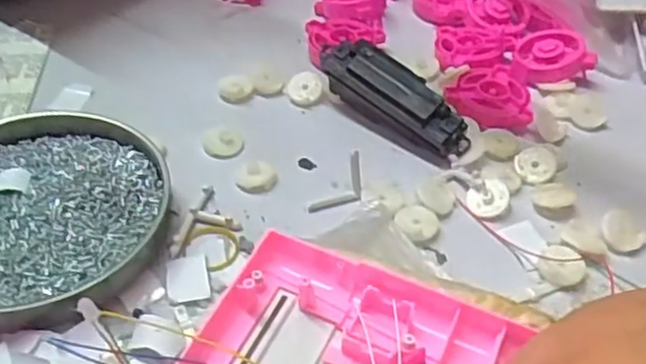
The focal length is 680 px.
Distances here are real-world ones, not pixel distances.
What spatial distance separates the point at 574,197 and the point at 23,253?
0.958 feet

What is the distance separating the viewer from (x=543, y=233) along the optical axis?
1.215ft

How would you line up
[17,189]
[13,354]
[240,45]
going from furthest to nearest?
[240,45] > [17,189] > [13,354]

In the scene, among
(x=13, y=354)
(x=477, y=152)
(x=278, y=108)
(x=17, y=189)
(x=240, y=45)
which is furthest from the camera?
(x=240, y=45)

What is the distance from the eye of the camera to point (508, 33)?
487 mm

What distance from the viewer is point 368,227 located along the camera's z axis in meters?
0.352

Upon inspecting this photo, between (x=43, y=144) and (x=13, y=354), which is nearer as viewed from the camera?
(x=13, y=354)

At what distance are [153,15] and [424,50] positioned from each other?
207 mm

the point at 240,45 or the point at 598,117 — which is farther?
the point at 240,45

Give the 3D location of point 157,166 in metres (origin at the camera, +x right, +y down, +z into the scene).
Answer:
(-0.090, -0.009, 0.371)

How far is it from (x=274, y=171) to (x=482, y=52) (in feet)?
0.567

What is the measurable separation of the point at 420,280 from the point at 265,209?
114mm

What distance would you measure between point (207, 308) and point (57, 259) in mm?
81

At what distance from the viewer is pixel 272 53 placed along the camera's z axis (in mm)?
492

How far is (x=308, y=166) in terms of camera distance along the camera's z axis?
403mm

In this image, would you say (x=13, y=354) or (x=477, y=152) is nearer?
(x=13, y=354)

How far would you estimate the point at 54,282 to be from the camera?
1.090 feet

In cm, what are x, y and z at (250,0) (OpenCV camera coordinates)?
(-5.7, -14.3, 53.6)

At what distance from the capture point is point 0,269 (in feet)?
1.096

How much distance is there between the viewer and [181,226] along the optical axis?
0.368m

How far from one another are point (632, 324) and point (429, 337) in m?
0.089

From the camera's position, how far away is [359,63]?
16.11 inches

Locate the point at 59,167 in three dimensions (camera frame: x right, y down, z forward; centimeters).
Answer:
(-14.5, -0.8, 37.7)
